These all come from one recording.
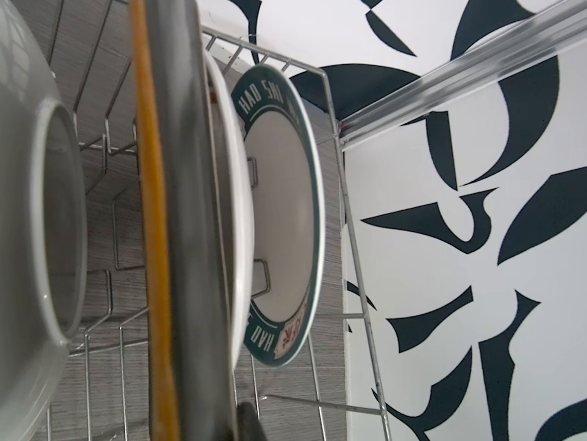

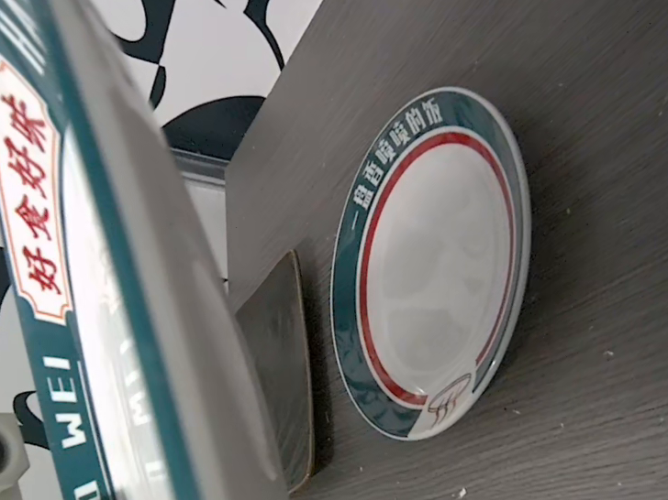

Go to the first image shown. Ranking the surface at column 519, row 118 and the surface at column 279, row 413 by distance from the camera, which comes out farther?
surface at column 519, row 118
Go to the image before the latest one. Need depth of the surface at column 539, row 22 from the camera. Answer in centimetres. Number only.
44.3
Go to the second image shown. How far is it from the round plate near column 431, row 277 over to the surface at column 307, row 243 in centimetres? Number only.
21.7
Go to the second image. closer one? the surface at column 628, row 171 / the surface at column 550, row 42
surface at column 628, row 171
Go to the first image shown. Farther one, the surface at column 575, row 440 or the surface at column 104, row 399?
surface at column 575, row 440
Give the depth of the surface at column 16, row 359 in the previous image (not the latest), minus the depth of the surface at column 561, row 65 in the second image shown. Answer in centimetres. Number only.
-23.7
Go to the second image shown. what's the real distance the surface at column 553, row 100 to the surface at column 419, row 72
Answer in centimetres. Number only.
14.0
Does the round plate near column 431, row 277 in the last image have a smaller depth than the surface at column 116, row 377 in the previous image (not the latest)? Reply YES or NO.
NO
